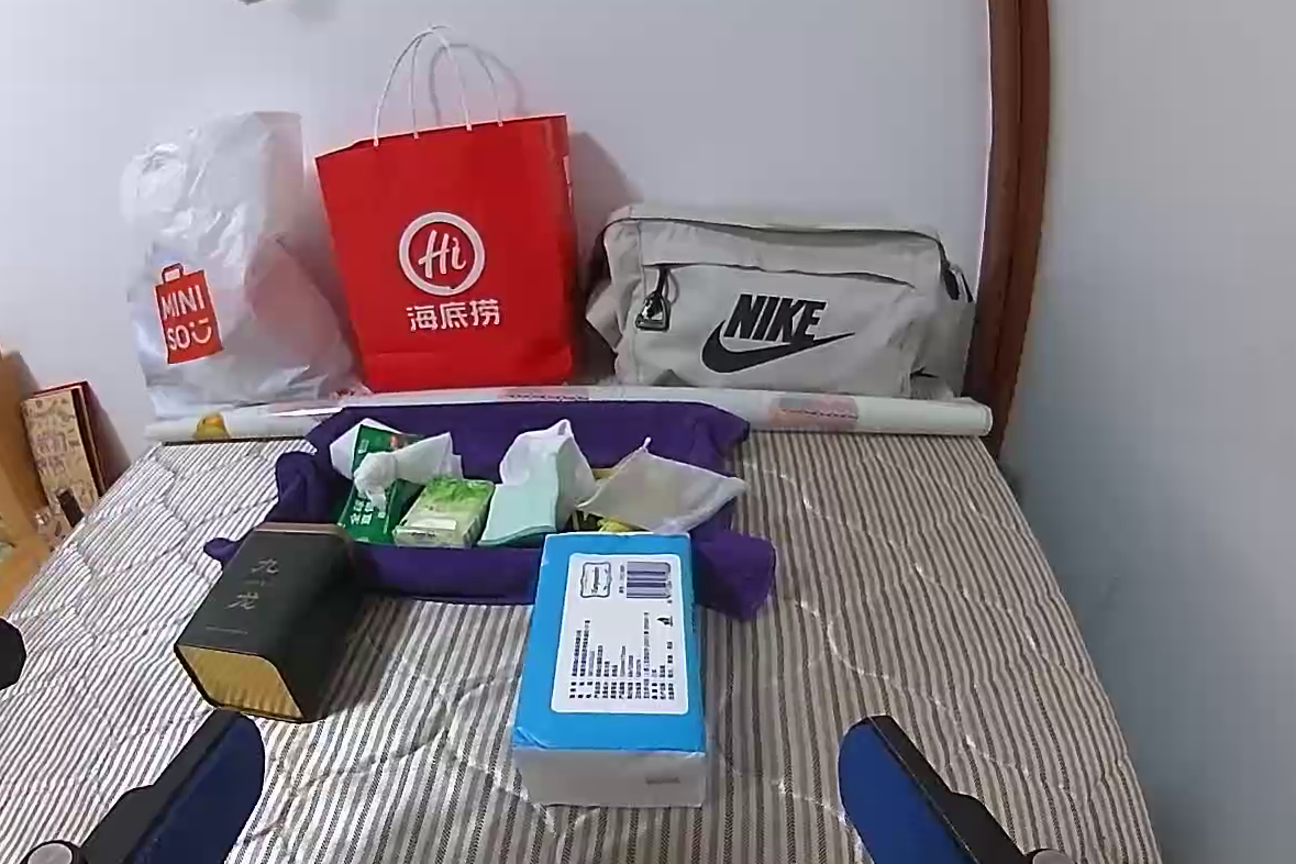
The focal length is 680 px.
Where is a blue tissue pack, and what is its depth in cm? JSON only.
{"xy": [608, 709], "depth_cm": 30.5}
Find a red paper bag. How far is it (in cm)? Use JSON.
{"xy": [450, 223], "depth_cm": 58.7}
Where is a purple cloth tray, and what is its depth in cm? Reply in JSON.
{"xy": [731, 565], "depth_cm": 40.6}
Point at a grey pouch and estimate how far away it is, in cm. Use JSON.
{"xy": [712, 298], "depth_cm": 58.0}
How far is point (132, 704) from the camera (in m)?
0.399
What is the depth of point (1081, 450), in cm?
52.7
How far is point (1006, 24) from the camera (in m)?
0.439
